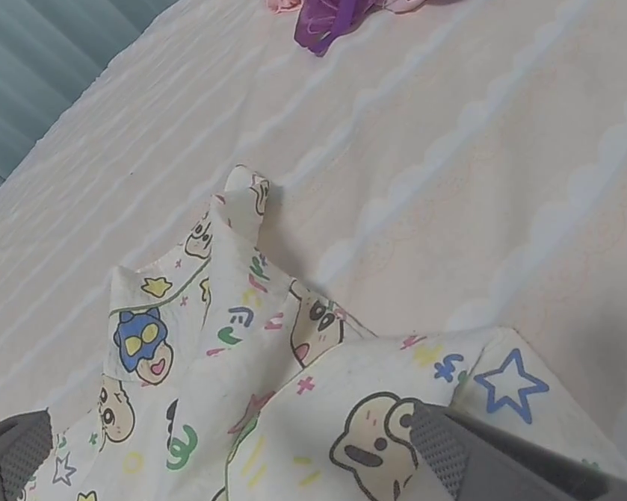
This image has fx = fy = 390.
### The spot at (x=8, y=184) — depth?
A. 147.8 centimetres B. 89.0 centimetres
B. 89.0 centimetres

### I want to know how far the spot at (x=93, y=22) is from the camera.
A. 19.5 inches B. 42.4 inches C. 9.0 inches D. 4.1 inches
B. 42.4 inches

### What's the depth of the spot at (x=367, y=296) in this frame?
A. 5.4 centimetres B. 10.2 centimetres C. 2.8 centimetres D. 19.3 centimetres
D. 19.3 centimetres

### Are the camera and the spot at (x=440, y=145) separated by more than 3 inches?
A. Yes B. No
A. Yes

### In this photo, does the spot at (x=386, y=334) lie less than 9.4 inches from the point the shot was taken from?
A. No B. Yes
B. Yes

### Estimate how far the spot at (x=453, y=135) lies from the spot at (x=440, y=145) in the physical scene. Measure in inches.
0.4 inches

